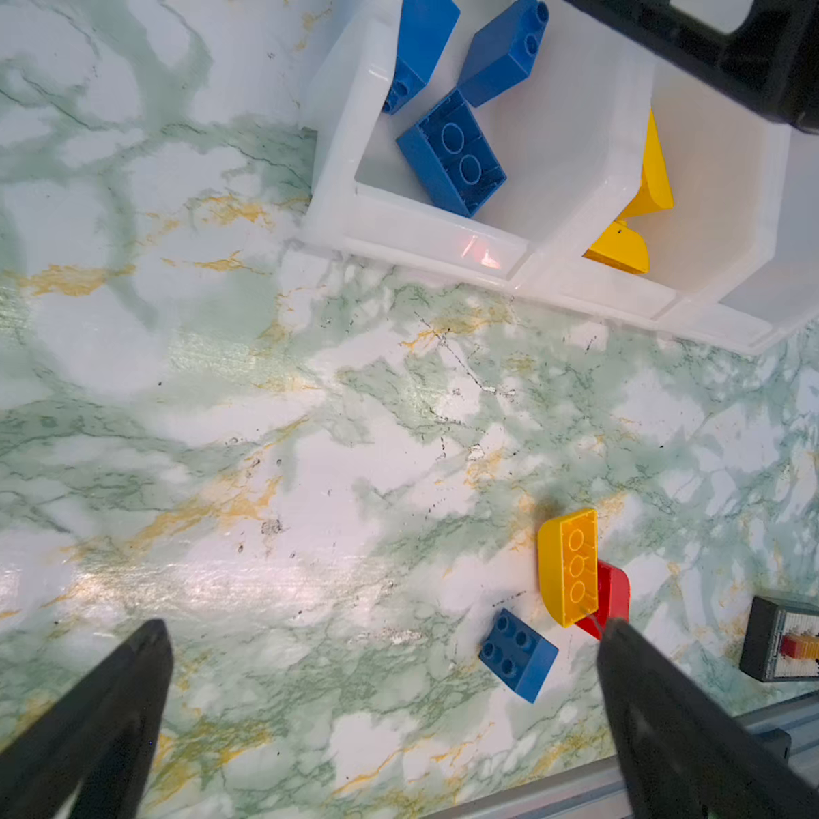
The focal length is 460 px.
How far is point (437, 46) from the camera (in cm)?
20.0
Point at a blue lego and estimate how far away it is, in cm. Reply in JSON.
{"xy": [446, 149], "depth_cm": 21.9}
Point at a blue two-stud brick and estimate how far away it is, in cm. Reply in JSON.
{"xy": [519, 655], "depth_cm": 26.2}
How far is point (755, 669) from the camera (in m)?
0.42
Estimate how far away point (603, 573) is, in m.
0.29
